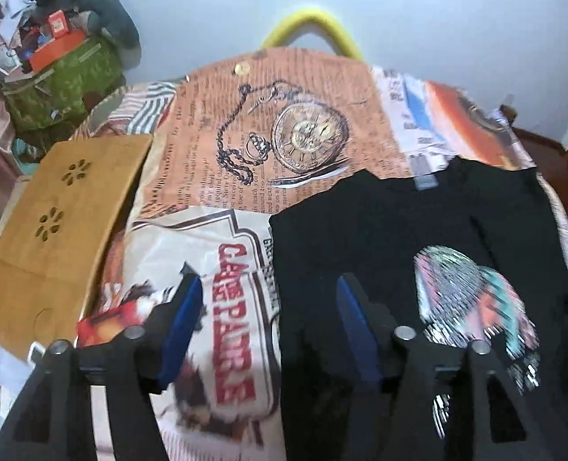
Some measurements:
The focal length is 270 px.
### How far is the surface at (88, 315) from me, looking through this camera? Give it in cm.
32.2 centimeters

### From where this photo was taken, how far away is the surface at (437, 276)? Give it in cm.
24.9 centimeters

### Who's closer to the camera, the surface at (102, 192) or the surface at (128, 316)?
the surface at (128, 316)

### I need to know which of the surface at (173, 39) and the surface at (85, 30) is farther from the camera.
the surface at (173, 39)

### Depth estimate for the surface at (187, 15), please. Give it in cm.
91.4 centimeters

### What distance is there between the surface at (437, 276) and the surface at (85, 30)? Give it in cm.
147.1 centimeters

